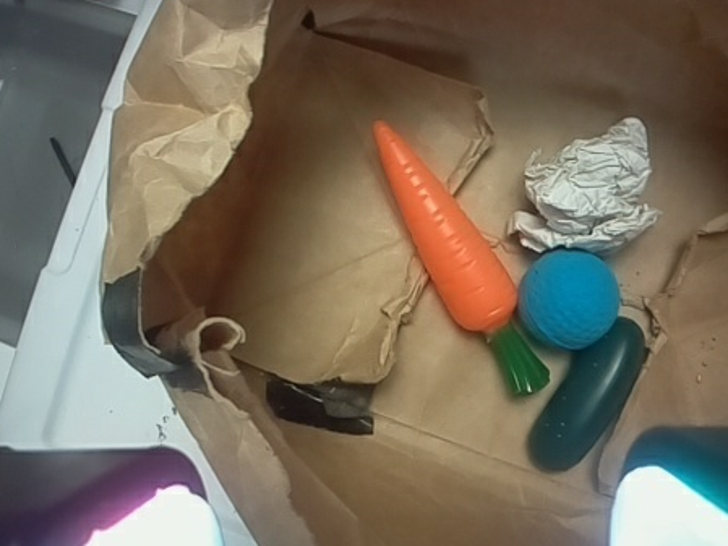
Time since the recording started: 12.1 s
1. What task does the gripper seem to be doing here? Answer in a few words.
Handling items in a paper bag
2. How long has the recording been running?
The recording has been running for 12.1 seconds.
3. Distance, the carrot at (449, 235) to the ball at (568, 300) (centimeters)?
5.0 cm
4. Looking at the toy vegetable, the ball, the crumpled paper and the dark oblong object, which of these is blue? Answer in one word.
Ball
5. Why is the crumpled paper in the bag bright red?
The crumpled paper isn't red; it is white.
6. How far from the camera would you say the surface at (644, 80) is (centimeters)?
20.7 cm
